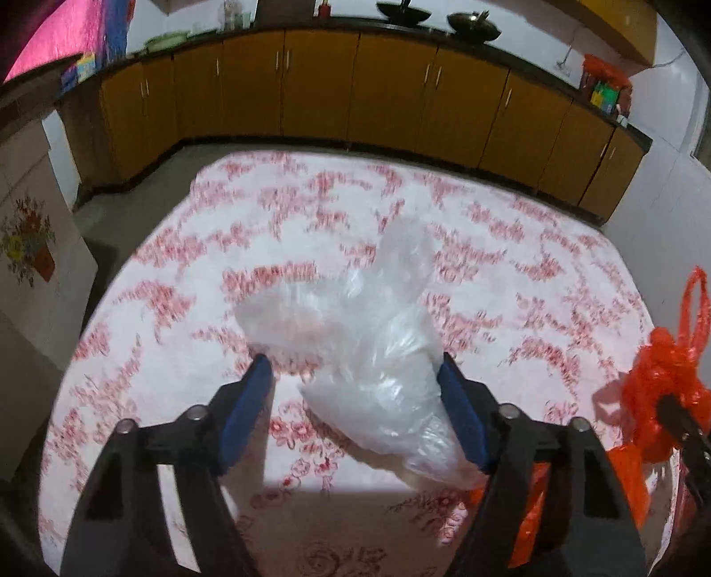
What distance is the spot at <181, 128> from the camera at?
1.279 meters
Tell me if the spot at <504, 207> is beyond 0.2 meters from the camera.
yes
Estimate the distance that separates the spot at <525, 432> and the spot at <401, 496>.
0.067 meters
Distance, the spot at <200, 265> to the spot at <181, 128>?
1.836 meters
From the spot at <375, 81>, how far is the spot at <504, 207>?
1.241 meters
